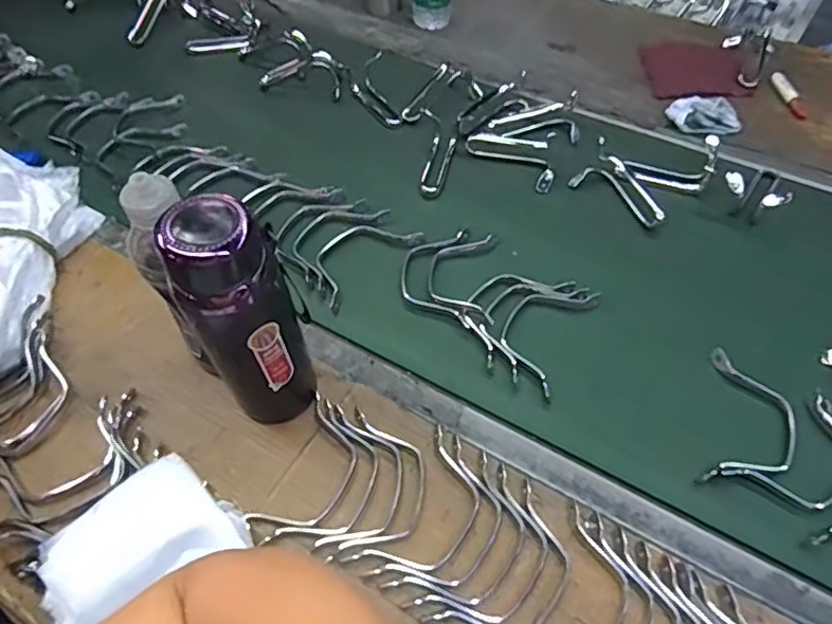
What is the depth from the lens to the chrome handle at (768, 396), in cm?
55.9
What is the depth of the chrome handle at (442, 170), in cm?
78.4
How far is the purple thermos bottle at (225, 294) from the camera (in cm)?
49.6
